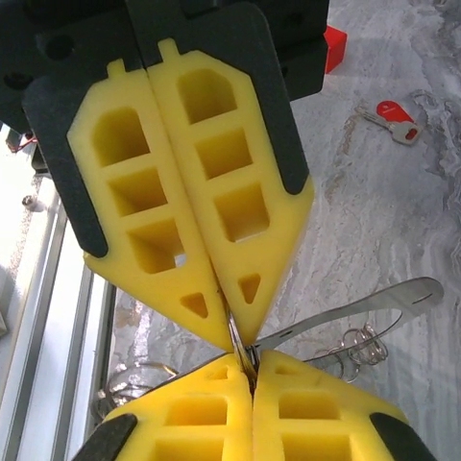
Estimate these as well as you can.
Decreasing the gripper's distance from the small coil requires a lateral move to the right.
Gripper direction (vertical, image) to get away from the red key: down.
Going from the flat silvery strip seen at (403, 296) to the small coil seen at (364, 344) in camera left/right, up/down and forward/back terms: 1.2 in to the left, 1.2 in down and 0.5 in back.
